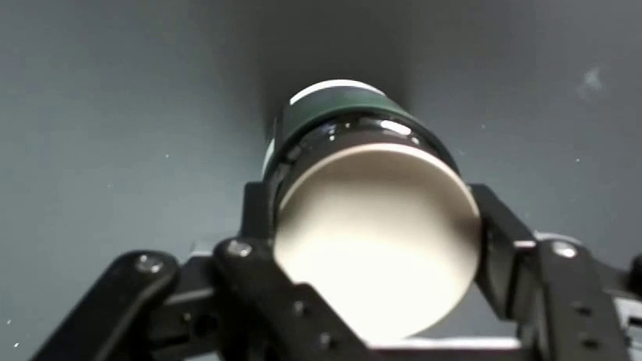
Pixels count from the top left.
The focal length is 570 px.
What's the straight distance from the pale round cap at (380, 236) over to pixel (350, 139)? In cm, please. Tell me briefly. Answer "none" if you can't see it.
2.7 cm or so.
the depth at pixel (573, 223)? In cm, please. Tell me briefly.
It's roughly 28.7 cm from the lens.
